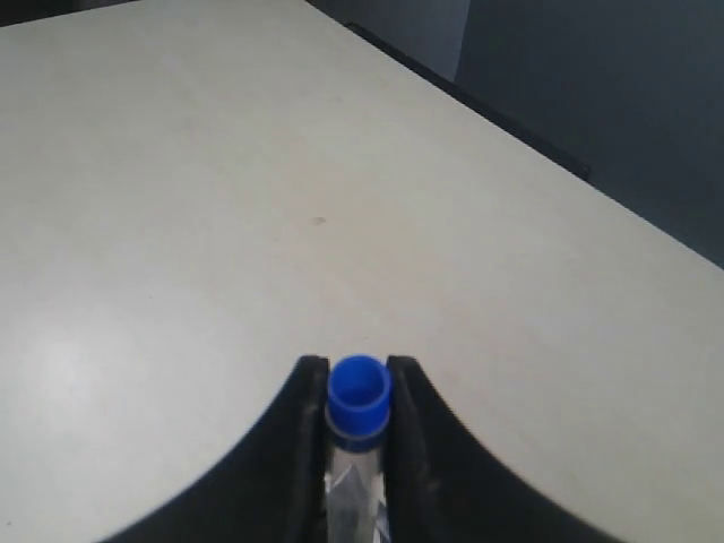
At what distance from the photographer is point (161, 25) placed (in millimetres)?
583

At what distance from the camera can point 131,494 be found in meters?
0.247

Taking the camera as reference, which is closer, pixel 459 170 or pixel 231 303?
pixel 231 303

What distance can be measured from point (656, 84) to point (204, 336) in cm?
61.7

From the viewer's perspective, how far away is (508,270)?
362 millimetres

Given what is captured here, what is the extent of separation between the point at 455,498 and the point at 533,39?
2.740 ft

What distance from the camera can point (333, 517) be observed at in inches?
4.67

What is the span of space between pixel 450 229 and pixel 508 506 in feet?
1.068

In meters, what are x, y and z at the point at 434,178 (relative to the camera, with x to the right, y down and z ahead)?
(0.057, -0.054, 0.427)

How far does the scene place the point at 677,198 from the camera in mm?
700

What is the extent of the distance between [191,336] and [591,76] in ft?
2.125

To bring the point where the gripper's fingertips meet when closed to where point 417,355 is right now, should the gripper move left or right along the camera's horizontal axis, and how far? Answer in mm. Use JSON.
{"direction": "right", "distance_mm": 32}

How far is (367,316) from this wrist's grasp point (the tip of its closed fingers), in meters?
0.207

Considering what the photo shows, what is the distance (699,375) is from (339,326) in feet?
0.664

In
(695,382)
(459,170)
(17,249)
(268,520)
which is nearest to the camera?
(268,520)

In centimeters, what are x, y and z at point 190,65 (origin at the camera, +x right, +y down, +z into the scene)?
(-15.9, -17.2, 52.7)

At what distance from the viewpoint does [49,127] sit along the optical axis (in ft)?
1.444

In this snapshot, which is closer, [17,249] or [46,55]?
[17,249]

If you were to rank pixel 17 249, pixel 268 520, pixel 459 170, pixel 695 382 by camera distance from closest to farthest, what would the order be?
pixel 268 520 < pixel 695 382 < pixel 17 249 < pixel 459 170

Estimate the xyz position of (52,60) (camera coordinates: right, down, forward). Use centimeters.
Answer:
(-28.1, -17.2, 51.4)

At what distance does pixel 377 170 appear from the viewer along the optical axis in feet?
1.408

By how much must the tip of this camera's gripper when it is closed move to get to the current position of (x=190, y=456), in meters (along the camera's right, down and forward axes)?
(-0.078, 0.065, 0.140)

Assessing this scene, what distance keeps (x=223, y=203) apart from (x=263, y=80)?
0.573 ft

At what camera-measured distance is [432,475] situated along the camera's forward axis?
0.074 metres

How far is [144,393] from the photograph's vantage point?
0.282 metres

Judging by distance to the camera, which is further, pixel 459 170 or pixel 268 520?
pixel 459 170

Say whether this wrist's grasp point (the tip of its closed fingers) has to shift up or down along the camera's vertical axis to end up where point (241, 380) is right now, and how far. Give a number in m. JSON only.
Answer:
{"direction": "down", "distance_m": 0.037}
